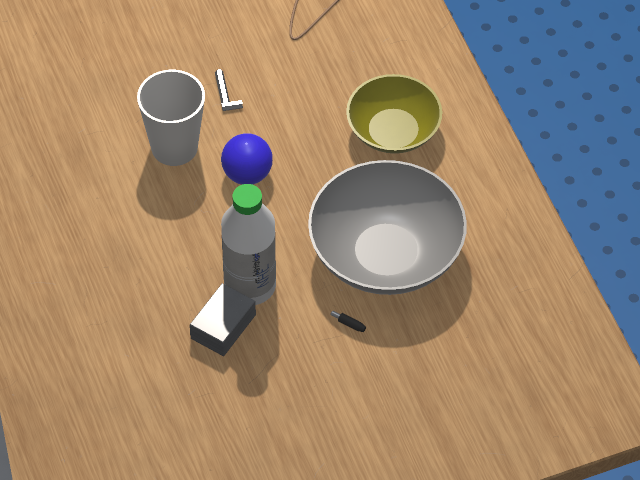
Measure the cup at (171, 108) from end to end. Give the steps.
Physical size ≈ 10.7 cm
Edge pixels: (171, 70), (171, 165)
Apparent size = 165 - 70 = 95 px
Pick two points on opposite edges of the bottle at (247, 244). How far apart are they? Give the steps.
Physical size ≈ 5.4 cm
Edge pixels: (222, 245), (274, 243)
Apparent size = sqrt((274 - 222)^2 + (245 - 243)^2) = 52 px
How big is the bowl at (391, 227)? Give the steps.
Physical size ≈ 16.7 cm
Edge pixels: (309, 219), (465, 235)
Apparent size = sqrt((465 - 309)^2 + (235 - 219)^2) = 157 px
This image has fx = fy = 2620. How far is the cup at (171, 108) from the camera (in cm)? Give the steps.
Depth = focal length * physical size / apparent size = 2620 * 10.7 / 95 = 295.1 cm
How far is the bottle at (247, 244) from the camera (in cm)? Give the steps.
Depth = focal length * physical size / apparent size = 2620 * 5.4 / 52 = 272.1 cm
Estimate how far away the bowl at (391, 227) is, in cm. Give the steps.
Depth = focal length * physical size / apparent size = 2620 * 16.7 / 157 = 278.7 cm
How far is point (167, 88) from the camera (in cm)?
287.5
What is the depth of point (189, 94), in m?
2.875
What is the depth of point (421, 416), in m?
2.716
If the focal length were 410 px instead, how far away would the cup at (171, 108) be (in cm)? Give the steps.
Depth = focal length * physical size / apparent size = 410 * 10.7 / 95 = 46.2 cm
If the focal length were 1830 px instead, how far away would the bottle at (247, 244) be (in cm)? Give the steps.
Depth = focal length * physical size / apparent size = 1830 * 5.4 / 52 = 190.0 cm
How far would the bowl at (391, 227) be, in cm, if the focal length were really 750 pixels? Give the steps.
Depth = focal length * physical size / apparent size = 750 * 16.7 / 157 = 79.8 cm
